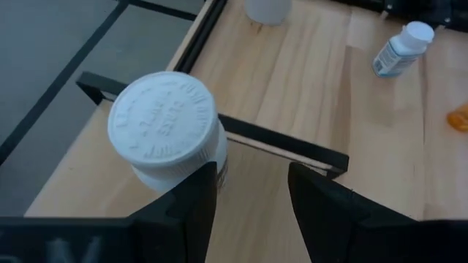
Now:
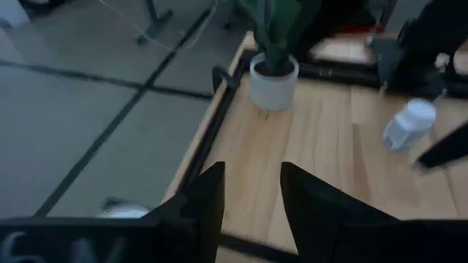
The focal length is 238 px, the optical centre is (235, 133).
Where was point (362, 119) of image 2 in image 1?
[357, 42]
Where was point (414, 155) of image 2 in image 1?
[401, 83]
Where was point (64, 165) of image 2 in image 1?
[40, 79]
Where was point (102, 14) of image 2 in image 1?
out of view
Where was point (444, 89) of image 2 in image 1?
[448, 19]
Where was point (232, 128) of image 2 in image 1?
[222, 38]
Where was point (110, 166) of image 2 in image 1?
hidden
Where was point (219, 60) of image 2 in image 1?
out of view
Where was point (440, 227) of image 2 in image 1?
on the gripper
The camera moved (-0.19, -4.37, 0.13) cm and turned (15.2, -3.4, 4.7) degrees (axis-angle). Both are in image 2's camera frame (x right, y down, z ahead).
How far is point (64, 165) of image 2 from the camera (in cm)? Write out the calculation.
Match in image 1: (40, 79)
Lens distortion: small
With the camera's turn undone = (40, 79) rotated by (-15.2, 3.4, -4.7) degrees = (64, 159)
Parallax in y = 159 - 165 = -6 px, too small to triangulate
Depth ≈ 145.7 cm
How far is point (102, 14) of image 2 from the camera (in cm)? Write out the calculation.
Match in image 1: out of view, so can't triangulate
Depth ≈ 288.7 cm
